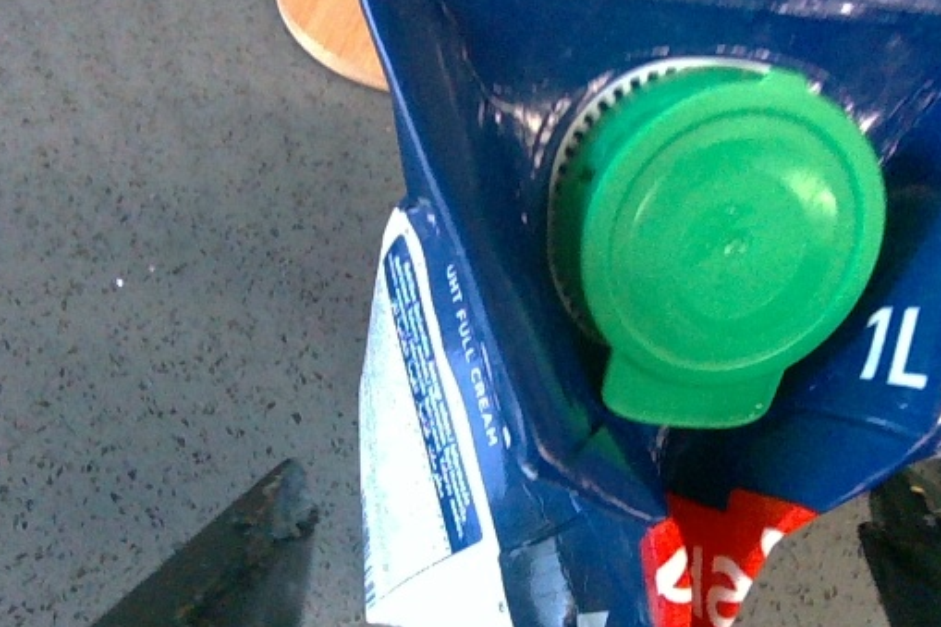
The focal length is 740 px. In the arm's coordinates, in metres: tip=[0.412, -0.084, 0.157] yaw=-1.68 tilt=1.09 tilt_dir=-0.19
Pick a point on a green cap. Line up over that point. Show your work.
Green cap: pixel (718, 202)
Going straight down, the gripper lands at: (574, 469)
Error right in the image ≈ 0.001 m
Error up in the image ≈ 0.008 m
Image right, in the arm's axes = (cos(yaw), sin(yaw)) = (cos(-1.68), sin(-1.68)) = (-0.109, -0.994)
Image up, in the arm's axes = (-sin(yaw), cos(yaw)) = (0.994, -0.109)
Move = error right × image right + error up × image up = 0.001 × (-0.109, -0.994) + 0.008 × (0.994, -0.109) = (0.008, -0.002) m
New position = tip + move = (0.412, -0.084) + (0.008, -0.002) = (0.420, -0.086) m
Length of the move = √(0.008² + (-0.002)²) = 0.008 m
Lined up before moving (within 0.02 m)? 0.008 < 0.02, so yes
